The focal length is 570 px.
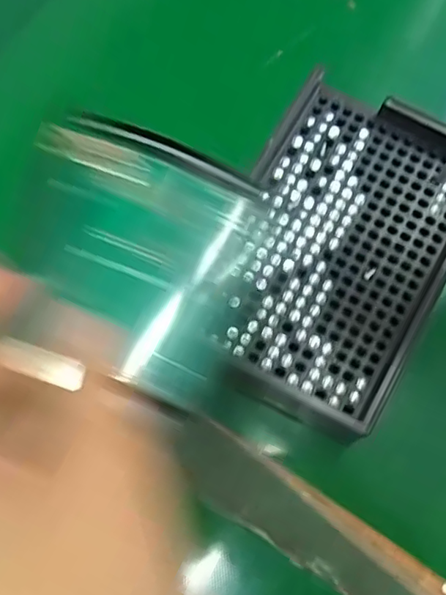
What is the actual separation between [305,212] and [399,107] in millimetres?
62

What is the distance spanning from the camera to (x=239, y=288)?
0.237 m

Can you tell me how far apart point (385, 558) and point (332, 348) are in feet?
0.277

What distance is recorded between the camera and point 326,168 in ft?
0.845

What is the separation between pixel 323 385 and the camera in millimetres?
221

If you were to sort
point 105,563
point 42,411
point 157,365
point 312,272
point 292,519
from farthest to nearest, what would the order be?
point 312,272, point 292,519, point 157,365, point 42,411, point 105,563

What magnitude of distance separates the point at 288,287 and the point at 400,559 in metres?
0.116

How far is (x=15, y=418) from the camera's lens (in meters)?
0.106

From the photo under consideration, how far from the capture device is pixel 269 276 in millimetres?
239

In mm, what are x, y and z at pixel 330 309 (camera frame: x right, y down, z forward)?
(43, 6, 234)

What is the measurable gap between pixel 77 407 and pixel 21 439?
0.018 m

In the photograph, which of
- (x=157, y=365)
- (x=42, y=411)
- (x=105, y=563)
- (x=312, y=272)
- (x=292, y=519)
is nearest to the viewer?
(x=105, y=563)

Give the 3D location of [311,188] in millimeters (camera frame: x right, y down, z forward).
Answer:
(38, -44, 254)

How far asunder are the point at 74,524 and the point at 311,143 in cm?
20.8

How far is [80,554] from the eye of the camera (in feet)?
0.297

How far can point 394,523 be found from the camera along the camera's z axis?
396 mm

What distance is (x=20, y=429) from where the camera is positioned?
0.343 ft

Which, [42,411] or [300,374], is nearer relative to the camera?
[42,411]

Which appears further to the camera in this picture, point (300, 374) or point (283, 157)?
point (283, 157)

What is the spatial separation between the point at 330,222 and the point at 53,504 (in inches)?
7.20

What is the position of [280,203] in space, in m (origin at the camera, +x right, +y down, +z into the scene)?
(0.024, -0.038, 0.252)

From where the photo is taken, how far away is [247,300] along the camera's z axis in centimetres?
23.5

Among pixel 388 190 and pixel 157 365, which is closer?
pixel 157 365
